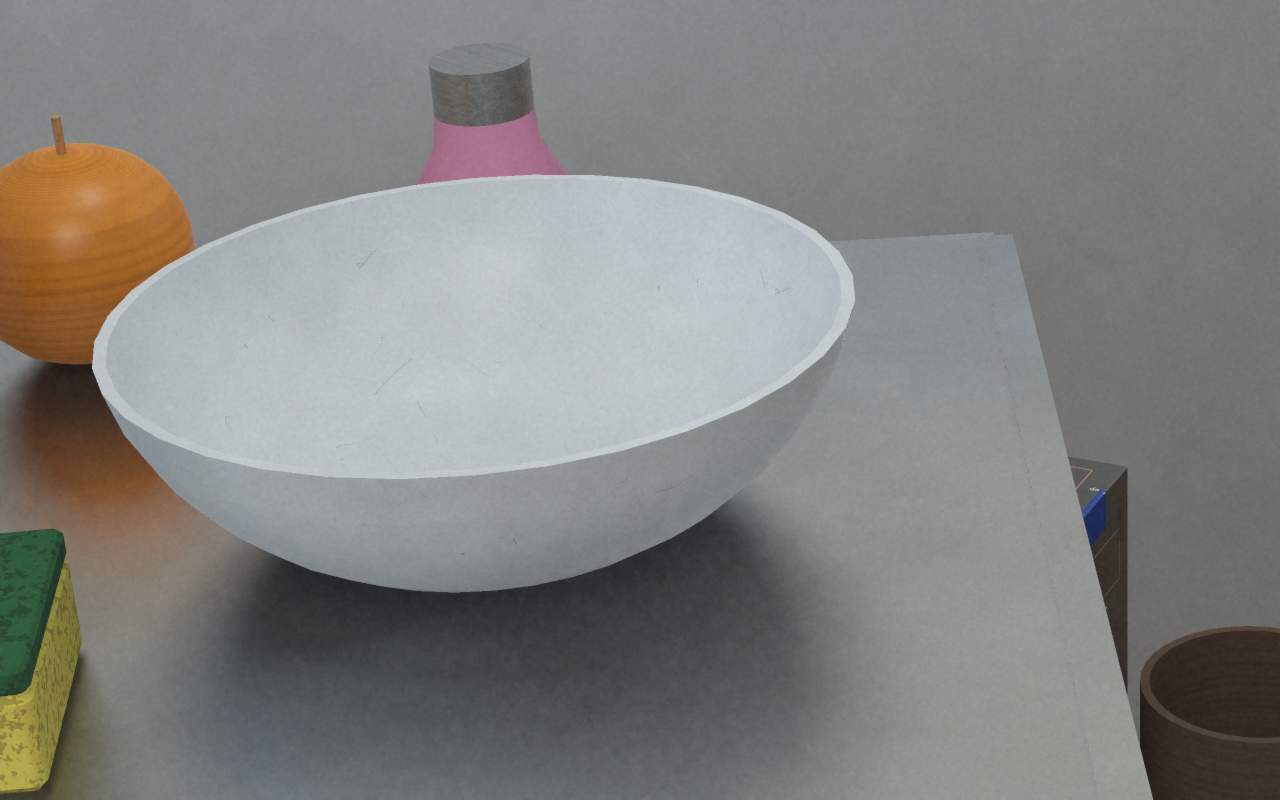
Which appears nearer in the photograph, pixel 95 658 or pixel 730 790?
pixel 730 790

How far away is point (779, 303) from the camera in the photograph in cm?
66.9

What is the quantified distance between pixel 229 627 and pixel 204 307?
97 millimetres

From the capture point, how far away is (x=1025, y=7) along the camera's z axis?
47.91 inches

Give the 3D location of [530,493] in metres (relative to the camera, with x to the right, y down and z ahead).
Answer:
(-0.022, 0.019, 0.563)

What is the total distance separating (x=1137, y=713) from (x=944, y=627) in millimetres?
790

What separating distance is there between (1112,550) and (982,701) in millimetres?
329

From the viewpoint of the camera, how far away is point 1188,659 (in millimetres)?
925

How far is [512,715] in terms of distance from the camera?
0.57m

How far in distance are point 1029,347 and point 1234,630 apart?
246 millimetres

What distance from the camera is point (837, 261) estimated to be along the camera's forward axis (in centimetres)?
64.5

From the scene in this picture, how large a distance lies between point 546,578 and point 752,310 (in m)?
0.11

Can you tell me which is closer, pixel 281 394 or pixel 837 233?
pixel 281 394

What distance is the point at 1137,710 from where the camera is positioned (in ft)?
4.44

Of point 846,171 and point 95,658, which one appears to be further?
point 846,171

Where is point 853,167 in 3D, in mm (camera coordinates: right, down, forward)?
(96, -104, 1263)

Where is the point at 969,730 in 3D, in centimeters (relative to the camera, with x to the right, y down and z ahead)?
(6.5, 6.5, 55.4)

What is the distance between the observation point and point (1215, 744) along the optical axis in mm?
868

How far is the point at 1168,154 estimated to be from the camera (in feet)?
4.05

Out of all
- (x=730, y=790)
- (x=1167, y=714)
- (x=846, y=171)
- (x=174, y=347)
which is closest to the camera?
(x=730, y=790)

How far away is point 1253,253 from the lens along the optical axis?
124.6 centimetres

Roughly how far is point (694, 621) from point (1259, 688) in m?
0.39

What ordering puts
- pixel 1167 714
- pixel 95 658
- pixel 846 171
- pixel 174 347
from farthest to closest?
pixel 846 171 → pixel 1167 714 → pixel 174 347 → pixel 95 658
